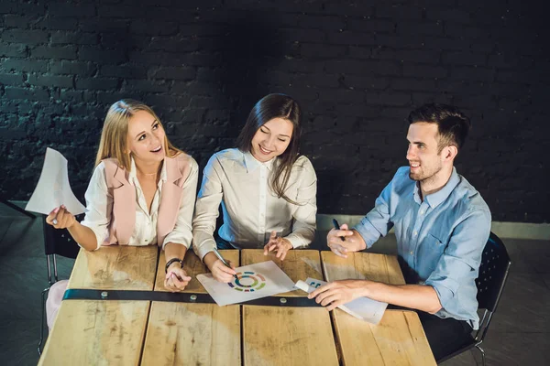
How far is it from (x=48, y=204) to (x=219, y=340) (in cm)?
76

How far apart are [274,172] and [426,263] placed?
2.58ft

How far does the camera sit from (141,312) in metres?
1.83

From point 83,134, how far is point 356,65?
1.79 metres

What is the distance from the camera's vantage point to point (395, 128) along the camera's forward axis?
363 cm

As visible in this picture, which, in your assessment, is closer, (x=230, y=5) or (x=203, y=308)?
(x=203, y=308)

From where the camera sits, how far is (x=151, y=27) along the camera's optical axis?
3373mm

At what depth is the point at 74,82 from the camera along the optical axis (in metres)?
3.52

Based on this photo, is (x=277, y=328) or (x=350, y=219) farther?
(x=350, y=219)

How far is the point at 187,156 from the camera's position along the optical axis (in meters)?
2.49

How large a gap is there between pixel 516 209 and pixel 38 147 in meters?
3.25

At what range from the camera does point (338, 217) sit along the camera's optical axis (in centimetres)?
393

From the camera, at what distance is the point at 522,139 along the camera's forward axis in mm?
3674

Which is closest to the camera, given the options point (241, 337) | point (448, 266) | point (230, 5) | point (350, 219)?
point (241, 337)

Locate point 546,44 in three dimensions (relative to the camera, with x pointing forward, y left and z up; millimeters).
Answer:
(3412, -1640, 838)

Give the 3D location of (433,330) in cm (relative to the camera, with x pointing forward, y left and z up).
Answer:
(220, -61, -58)

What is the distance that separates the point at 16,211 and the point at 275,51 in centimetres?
208

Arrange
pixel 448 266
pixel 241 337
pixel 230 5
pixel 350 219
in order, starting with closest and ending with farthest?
pixel 241 337 → pixel 448 266 → pixel 230 5 → pixel 350 219

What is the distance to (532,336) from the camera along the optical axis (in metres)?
3.02

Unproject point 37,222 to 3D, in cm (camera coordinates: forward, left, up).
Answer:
(378, 159, -27)

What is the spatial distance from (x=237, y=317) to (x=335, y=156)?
6.79 feet

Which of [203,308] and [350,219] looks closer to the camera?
[203,308]

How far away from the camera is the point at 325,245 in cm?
373
